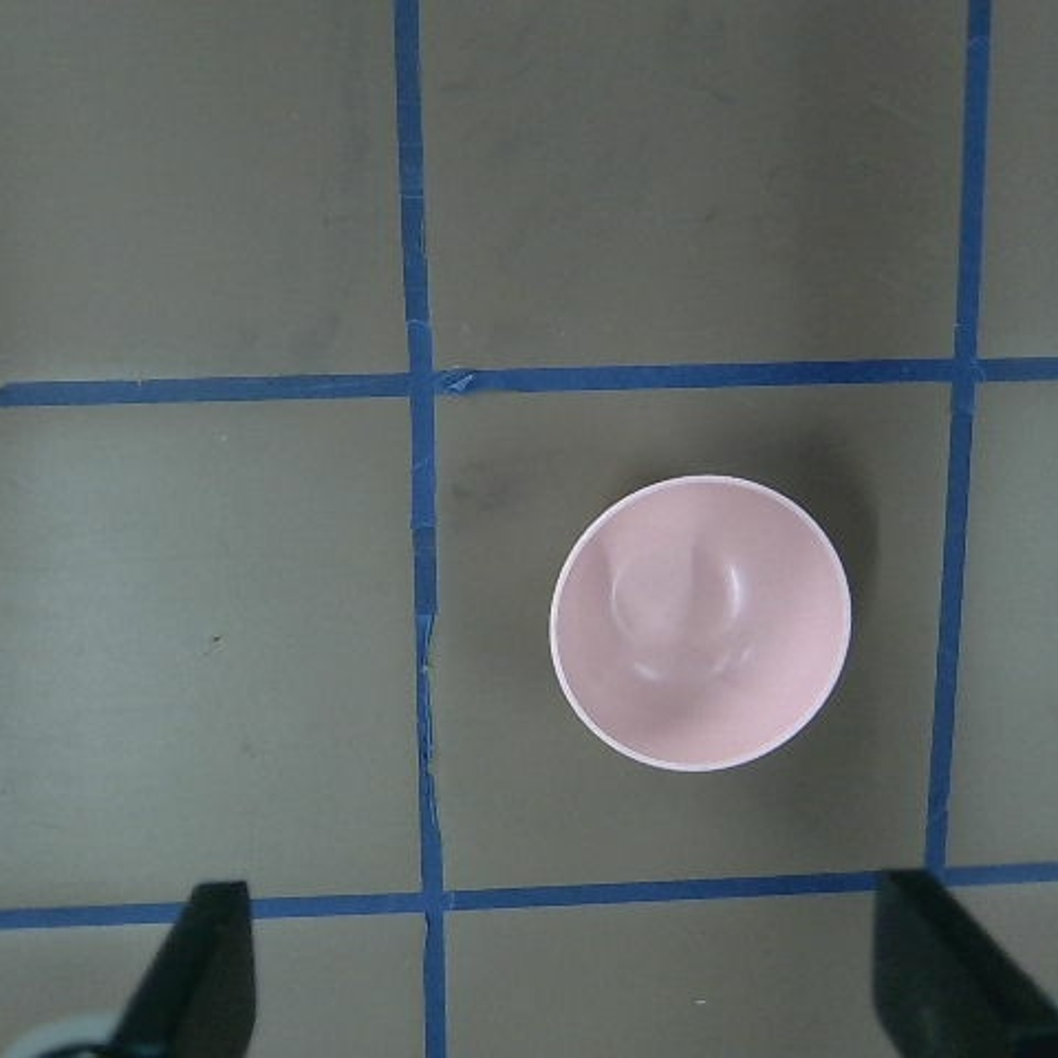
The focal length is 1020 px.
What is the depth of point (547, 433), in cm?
44.1
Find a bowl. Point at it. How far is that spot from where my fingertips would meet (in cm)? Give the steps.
Where the fingertips would meet: at (557, 901), depth ≈ 16.0 cm
Bowl: at (702, 622), depth ≈ 45.2 cm
Forward = object depth - fingertip depth = 45.2 - 16.0 = 29.2 cm
Right of the fingertips ≈ 8.6 cm
Down from the fingertips ≈ -1.8 cm
Straight-line distance = √(forward² + right² + down²) = √(29.2² + 8.6² + (-1.8)²) = 30.5 cm
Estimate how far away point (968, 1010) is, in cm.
11.8
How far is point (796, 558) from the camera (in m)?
0.416
